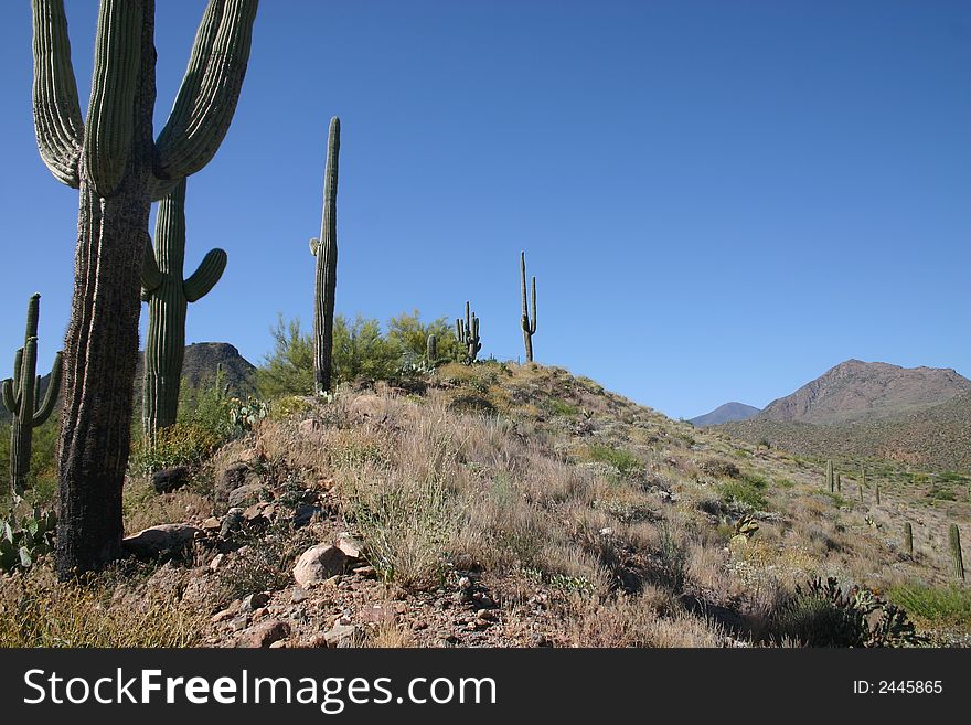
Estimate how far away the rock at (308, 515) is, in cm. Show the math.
Endpoints: (294, 514), (320, 514)
True span ≈ 27.7 cm
Apparent span = 320 - 294 = 26 px
Focal length ≈ 630 px
Depth = focal length × true span / apparent span = 630 × 27.7 / 26 = 671.2 cm
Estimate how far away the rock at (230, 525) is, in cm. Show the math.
Endpoints: (233, 507), (229, 537)
True span ≈ 30.7 cm
Apparent span = √((233 - 229)² + (537 - 507)²) = 30 px
Depth = focal length × true span / apparent span = 630 × 30.7 / 30 = 644.7 cm
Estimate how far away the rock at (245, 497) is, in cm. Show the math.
Endpoints: (228, 496), (262, 492)
True span ≈ 38.9 cm
Apparent span = √((262 - 228)² + (496 - 492)²) = 34 px
Depth = focal length × true span / apparent span = 630 × 38.9 / 34 = 720.8 cm
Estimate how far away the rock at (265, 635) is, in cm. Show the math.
Endpoints: (240, 646), (287, 623)
True span ≈ 35.4 cm
Apparent span = √((287 - 240)² + (646 - 623)²) = 52 px
Depth = focal length × true span / apparent span = 630 × 35.4 / 52 = 428.9 cm
